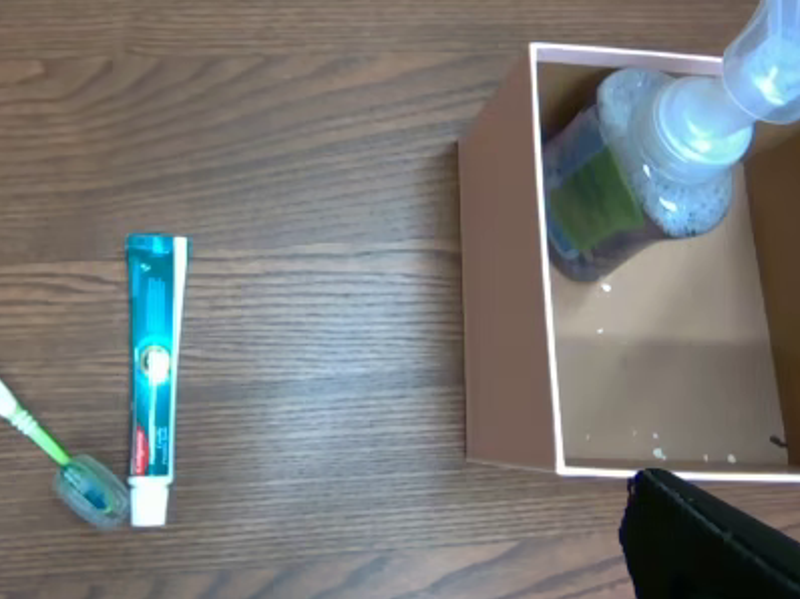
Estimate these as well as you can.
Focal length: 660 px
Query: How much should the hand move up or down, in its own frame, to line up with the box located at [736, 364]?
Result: 5.7 inches down
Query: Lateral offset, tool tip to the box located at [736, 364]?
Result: 9.7 inches to the right
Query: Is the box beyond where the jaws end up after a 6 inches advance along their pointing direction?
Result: yes
